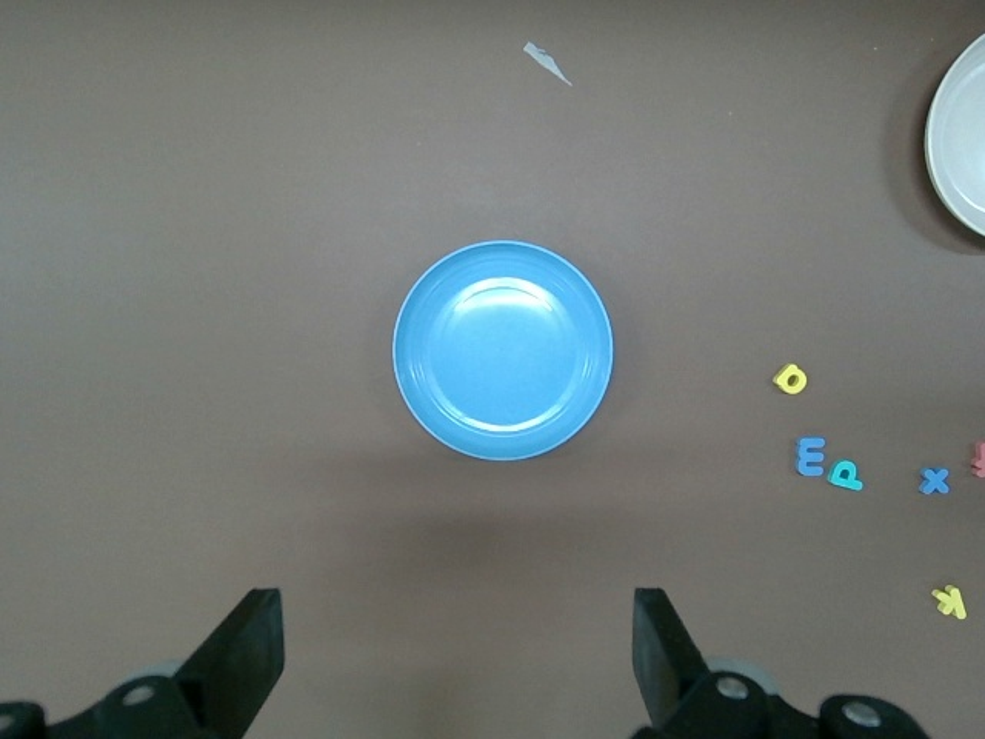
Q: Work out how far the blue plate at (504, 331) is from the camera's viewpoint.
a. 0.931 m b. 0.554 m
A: b.
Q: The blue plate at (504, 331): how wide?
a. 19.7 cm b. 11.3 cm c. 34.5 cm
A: a.
